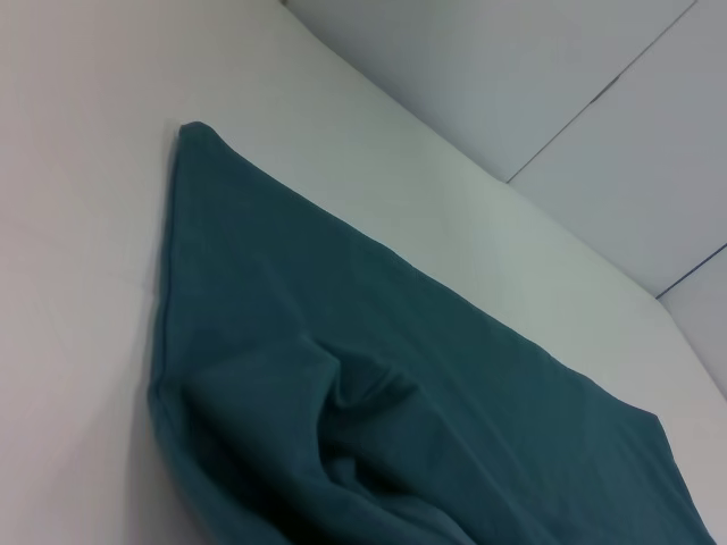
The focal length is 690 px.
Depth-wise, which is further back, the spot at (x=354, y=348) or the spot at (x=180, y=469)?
The spot at (x=354, y=348)
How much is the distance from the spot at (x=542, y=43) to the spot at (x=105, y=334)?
29 inches
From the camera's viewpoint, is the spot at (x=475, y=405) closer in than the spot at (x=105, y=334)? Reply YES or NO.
NO
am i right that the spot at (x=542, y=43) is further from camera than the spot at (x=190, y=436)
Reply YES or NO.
YES
